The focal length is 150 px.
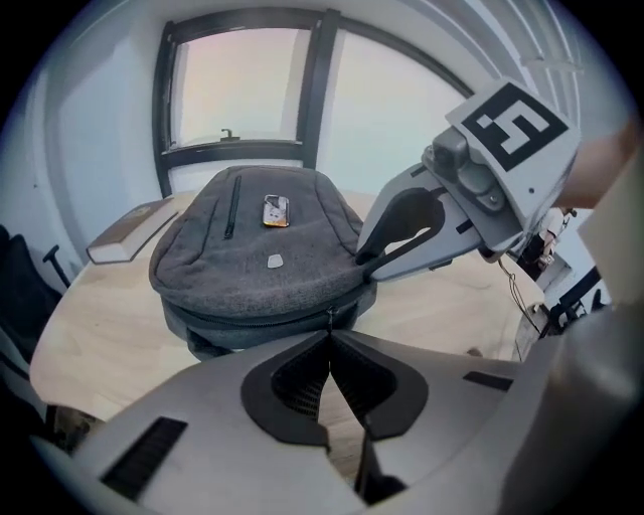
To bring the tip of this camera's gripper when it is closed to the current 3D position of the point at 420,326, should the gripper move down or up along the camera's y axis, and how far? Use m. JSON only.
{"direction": "down", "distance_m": 0.033}

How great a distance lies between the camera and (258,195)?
256 millimetres

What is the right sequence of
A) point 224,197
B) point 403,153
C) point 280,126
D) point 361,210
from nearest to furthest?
point 224,197
point 361,210
point 280,126
point 403,153

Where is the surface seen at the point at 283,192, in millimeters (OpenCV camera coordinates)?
(-83, -130, 283)

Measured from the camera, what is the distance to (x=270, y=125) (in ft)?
2.165

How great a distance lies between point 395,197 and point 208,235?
24.3cm

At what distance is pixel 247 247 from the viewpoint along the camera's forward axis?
7.45 inches

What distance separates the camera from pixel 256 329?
0.314 ft

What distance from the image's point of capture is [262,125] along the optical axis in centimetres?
65.2

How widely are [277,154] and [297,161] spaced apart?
11.9 cm

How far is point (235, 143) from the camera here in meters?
0.641

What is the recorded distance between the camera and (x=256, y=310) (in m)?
0.099

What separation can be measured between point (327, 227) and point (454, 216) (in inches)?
7.47

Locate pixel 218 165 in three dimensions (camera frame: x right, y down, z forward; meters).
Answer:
(-0.610, -0.533, 0.692)

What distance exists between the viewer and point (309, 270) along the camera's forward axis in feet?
0.565

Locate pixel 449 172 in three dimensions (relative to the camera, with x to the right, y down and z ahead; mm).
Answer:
(91, -63, 85)

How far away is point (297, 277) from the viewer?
0.161 m

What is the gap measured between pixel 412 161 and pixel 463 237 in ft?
3.692

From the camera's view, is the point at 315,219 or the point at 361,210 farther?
the point at 361,210

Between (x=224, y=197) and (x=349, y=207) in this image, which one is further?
(x=349, y=207)

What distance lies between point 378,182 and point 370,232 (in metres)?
0.973

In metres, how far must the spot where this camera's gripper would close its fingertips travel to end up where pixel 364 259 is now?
0.070

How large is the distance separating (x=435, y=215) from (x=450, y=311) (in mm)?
174

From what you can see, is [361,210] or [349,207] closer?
[349,207]

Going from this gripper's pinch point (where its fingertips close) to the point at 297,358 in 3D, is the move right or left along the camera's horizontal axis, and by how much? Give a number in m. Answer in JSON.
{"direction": "left", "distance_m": 0.023}

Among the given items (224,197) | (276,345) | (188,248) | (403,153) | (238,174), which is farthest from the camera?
(403,153)

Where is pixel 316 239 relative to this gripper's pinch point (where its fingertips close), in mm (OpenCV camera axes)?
(-20, -80, 112)
